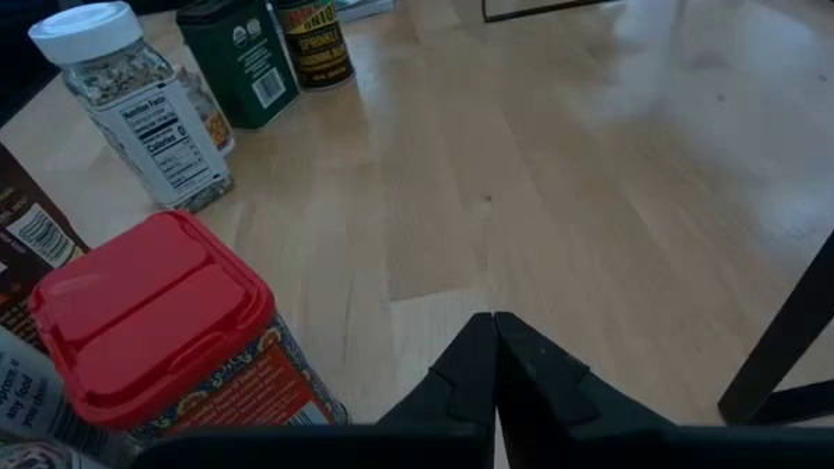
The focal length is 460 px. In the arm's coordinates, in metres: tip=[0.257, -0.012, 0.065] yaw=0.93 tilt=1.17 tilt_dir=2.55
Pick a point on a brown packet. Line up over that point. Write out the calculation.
Brown packet: at (41, 244)
Where the gripper would land: (504, 458)
Gap right in the picture: about -0.194 m
Gap up in the picture: about 0.078 m
Picture right, in the arm's axes = (cos(yaw), sin(yaw)) = (cos(0.93), sin(0.93)) = (0.598, 0.802)
Picture up, in the arm's axes = (-sin(yaw), cos(yaw)) = (-0.802, 0.598)
Move = gap right * picture right + gap up * picture up = -0.194 * (0.598, 0.802) + 0.078 * (-0.802, 0.598) = (-0.179, -0.109) m
Target = tip + move = (0.257, -0.012) + (-0.179, -0.109) = (0.078, -0.121) m
Length of the move = sqrt((-0.179)^2 + (-0.109)^2) = 0.210 m
Lined up before the move (within 0.02 m)? 0.210 >= 0.02, so no
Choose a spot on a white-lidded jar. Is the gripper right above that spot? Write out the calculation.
White-lidded jar: at (121, 81)
Where the gripper would land: (504, 458)
Gap right in the picture: about -0.172 m
Gap up in the picture: about 0.151 m
Picture right, in the arm's axes = (cos(yaw), sin(yaw)) = (cos(0.93), sin(0.93)) = (0.598, 0.802)
Picture up, in the arm's axes = (-sin(yaw), cos(yaw)) = (-0.802, 0.598)
Move = gap right * picture right + gap up * picture up = -0.172 * (0.598, 0.802) + 0.151 * (-0.802, 0.598) = (-0.224, -0.048) m
Target = tip + move = (0.257, -0.012) + (-0.224, -0.048) = (0.033, -0.060) m
Length of the move = sqrt((-0.224)^2 + (-0.048)^2) = 0.229 m
Lined up (within 0.02 m)? 0.229 >= 0.02, so no
